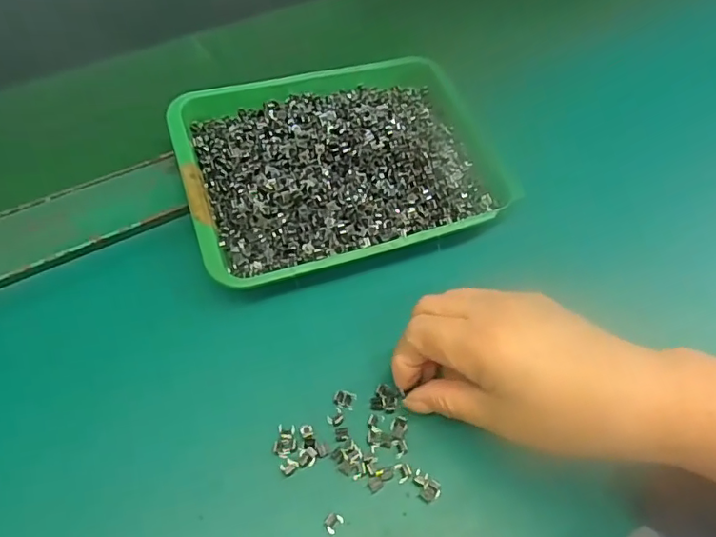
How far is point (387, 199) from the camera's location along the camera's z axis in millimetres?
360

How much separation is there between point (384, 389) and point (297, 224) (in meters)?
0.118

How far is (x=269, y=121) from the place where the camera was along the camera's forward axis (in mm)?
386

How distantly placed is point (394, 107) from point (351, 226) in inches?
4.58

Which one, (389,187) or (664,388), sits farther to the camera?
(389,187)

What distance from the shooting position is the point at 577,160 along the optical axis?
0.612 meters

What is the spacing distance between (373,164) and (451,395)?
0.564 ft

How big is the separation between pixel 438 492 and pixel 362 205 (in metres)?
0.179

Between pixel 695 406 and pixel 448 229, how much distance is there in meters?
0.173

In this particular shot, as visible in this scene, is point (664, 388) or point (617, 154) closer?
point (664, 388)

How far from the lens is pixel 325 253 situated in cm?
33.7

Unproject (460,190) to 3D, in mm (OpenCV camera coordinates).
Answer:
(71, -54, 376)

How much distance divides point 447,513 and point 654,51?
51.8 cm

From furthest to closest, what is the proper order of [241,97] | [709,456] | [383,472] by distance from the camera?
[241,97], [383,472], [709,456]

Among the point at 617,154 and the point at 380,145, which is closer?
the point at 380,145

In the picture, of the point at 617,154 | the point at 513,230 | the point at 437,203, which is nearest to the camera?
the point at 437,203

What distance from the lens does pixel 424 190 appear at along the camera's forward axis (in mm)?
366

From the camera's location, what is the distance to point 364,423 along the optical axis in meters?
0.292

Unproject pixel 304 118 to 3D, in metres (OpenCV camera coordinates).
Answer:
(-0.039, -0.108, 0.389)

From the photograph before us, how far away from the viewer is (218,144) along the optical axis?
38.0cm

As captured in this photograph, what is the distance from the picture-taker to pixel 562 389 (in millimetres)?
229

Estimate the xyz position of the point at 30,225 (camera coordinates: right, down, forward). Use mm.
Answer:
(-215, -28, 355)

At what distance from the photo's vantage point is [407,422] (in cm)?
29.5
